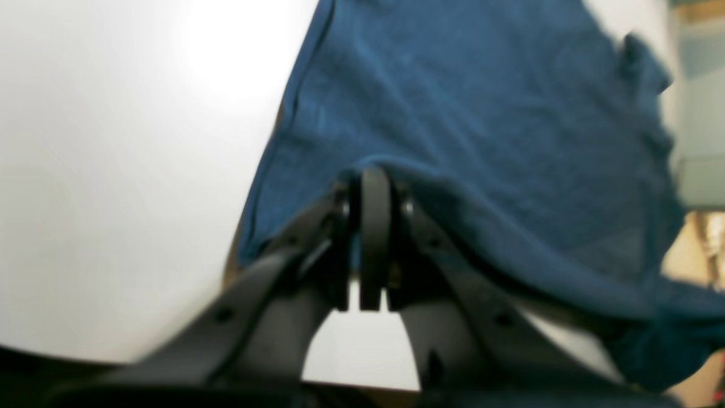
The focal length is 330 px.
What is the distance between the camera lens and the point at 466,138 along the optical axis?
0.886 feet

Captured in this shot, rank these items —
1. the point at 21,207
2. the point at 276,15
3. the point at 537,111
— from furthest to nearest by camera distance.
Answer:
the point at 537,111 → the point at 276,15 → the point at 21,207

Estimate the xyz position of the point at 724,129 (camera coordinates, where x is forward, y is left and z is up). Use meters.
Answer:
(0.600, -0.664, 0.137)

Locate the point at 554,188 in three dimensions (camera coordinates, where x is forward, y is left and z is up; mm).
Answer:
(341, -197, 16)

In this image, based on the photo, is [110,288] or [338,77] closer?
[110,288]

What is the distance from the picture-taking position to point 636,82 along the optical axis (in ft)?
1.54

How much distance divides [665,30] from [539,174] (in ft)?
1.70

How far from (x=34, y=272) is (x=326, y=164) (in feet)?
0.46

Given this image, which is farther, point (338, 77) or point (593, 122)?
point (593, 122)

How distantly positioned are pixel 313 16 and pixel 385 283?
0.17 metres

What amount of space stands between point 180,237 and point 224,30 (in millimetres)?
106

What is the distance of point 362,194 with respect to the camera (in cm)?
10.8

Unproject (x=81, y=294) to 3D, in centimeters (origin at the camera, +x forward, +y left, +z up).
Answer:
(13.5, 11.5, -3.7)

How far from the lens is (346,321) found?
7.84 inches

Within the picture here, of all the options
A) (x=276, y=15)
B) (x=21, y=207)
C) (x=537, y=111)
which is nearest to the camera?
(x=21, y=207)

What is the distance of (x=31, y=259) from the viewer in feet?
0.42

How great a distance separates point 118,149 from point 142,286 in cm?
6.1

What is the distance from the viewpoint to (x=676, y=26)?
621 millimetres

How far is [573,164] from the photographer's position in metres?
0.36

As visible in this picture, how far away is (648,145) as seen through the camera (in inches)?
19.26

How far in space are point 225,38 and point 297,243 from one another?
5.39 inches

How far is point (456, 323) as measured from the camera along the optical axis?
6.8 centimetres

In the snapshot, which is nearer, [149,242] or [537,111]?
[149,242]
